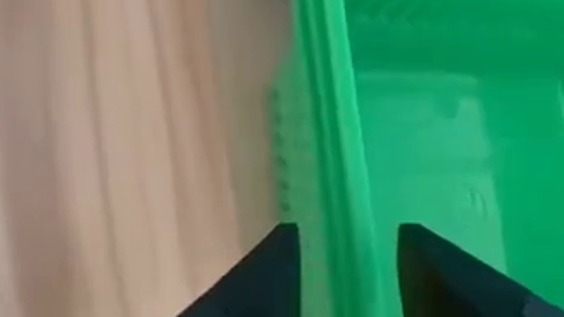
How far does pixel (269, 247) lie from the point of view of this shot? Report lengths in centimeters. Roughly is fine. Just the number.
9
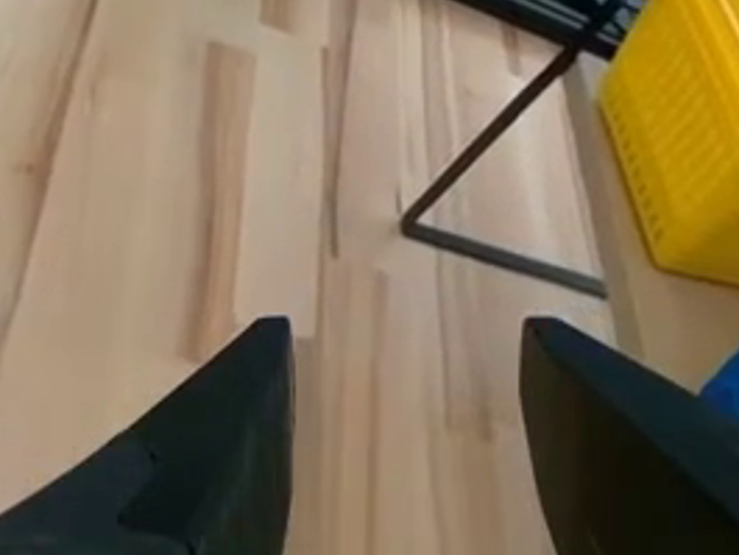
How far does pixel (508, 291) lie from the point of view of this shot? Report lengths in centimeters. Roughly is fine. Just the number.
51
